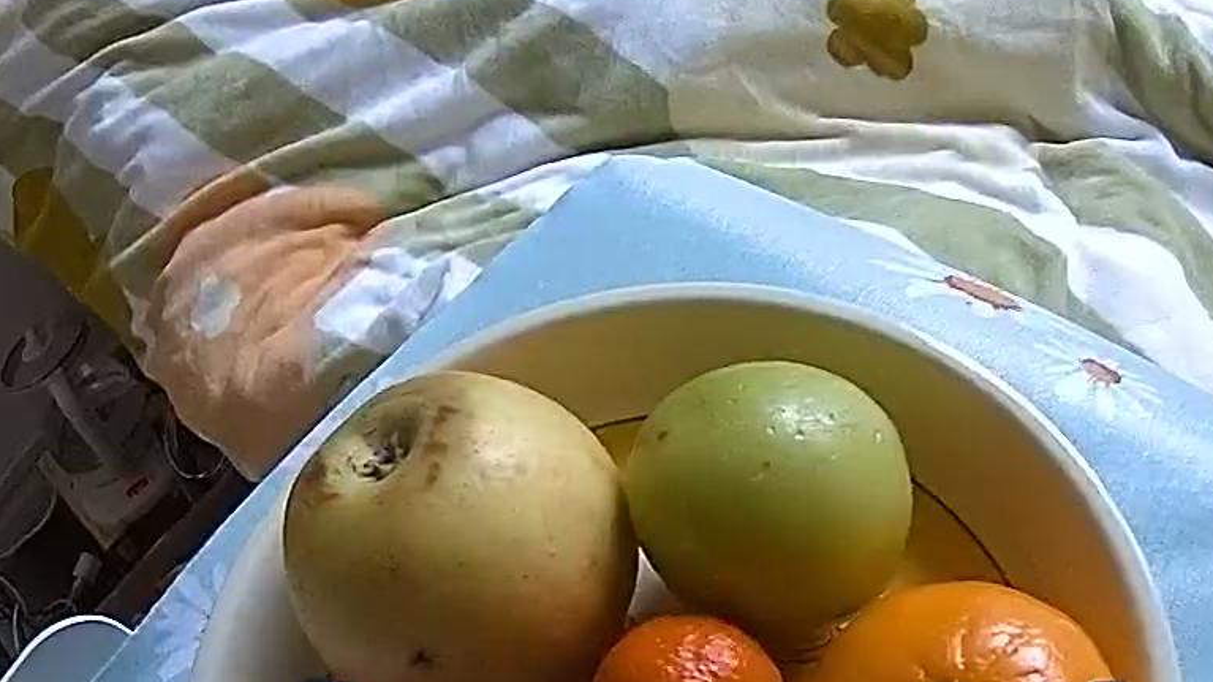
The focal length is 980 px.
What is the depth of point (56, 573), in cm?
111.3
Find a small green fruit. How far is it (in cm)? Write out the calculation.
Pixel: (770, 494)
Edges: (636, 440), (903, 546)
Size in the image = sqrt((903 - 636)^2 + (546 - 440)^2) = 287 px
Real size: about 5.4 cm
Depth = focal length * real size / size in the image = 980 * 5.4 / 287 = 18.4 cm
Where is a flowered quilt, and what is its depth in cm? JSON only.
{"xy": [1210, 73], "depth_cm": 50.5}
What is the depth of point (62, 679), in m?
0.20
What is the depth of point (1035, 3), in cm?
53.6
